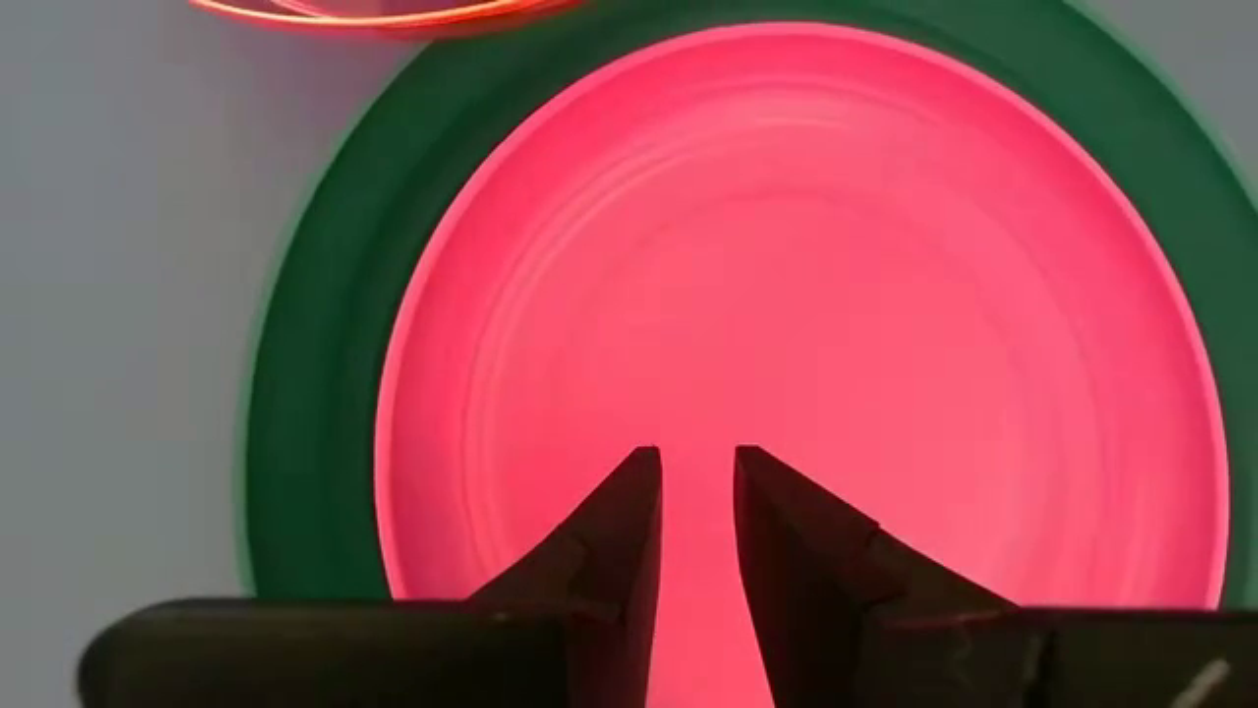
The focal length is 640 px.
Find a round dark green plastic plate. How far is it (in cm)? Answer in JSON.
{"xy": [478, 81], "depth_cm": 13.8}
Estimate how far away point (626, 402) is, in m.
0.14
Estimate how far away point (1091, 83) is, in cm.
15.8
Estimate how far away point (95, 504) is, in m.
0.14
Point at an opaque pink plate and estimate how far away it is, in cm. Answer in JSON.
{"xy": [789, 248], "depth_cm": 15.3}
